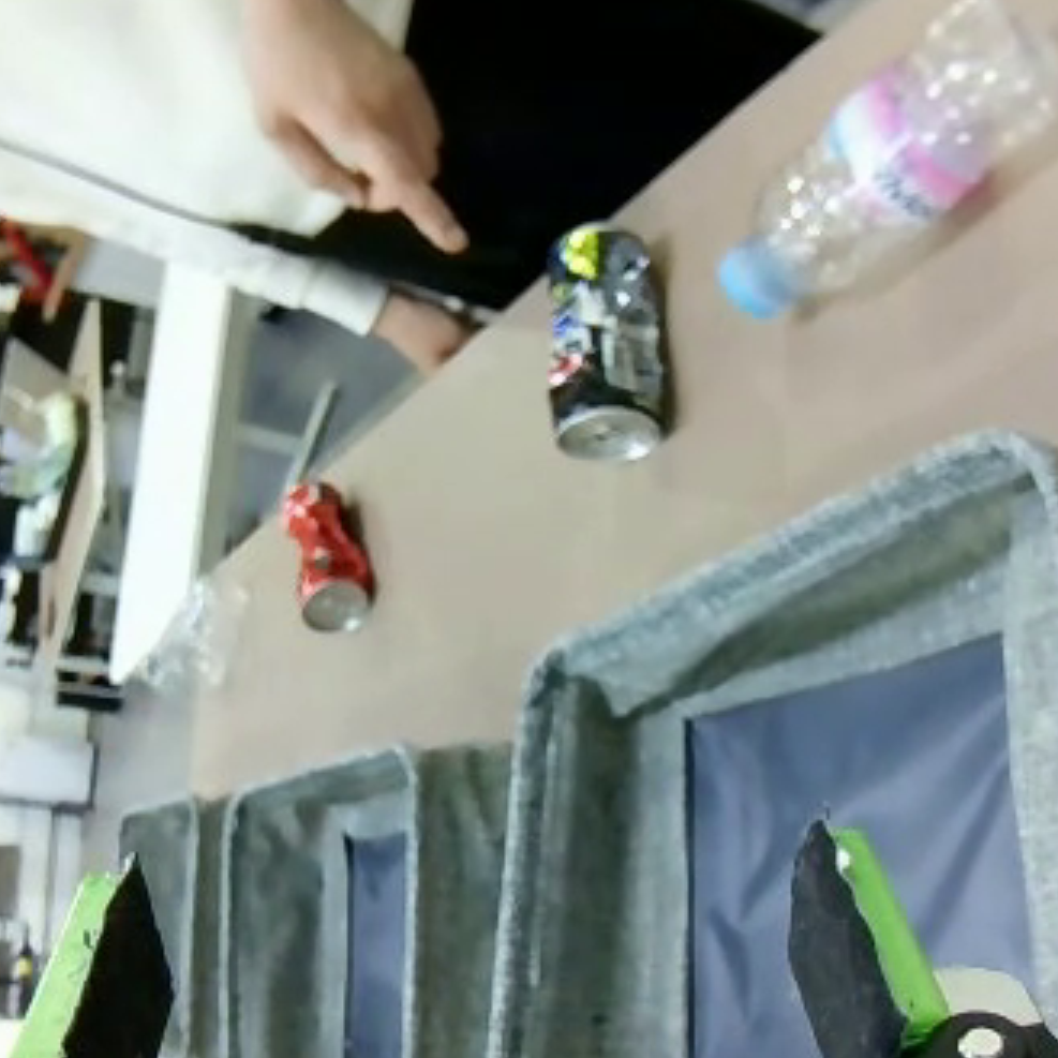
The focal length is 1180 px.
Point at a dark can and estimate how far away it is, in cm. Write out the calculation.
Location: (606, 294)
Endpoints: (603, 226), (609, 457)
Size in pixels = √((609 − 603)² + (457 − 226)²) = 231 px
True size ≈ 11.7 cm
Depth = focal length × true size ÷ size in pixels = 1180 × 11.7 ÷ 231 = 59.8 cm
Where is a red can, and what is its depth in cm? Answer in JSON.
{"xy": [332, 590], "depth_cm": 84.8}
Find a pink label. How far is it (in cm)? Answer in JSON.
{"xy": [889, 159], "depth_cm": 37.6}
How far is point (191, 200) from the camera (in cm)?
79.3
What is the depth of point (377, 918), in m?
0.75
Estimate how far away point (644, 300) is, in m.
0.57
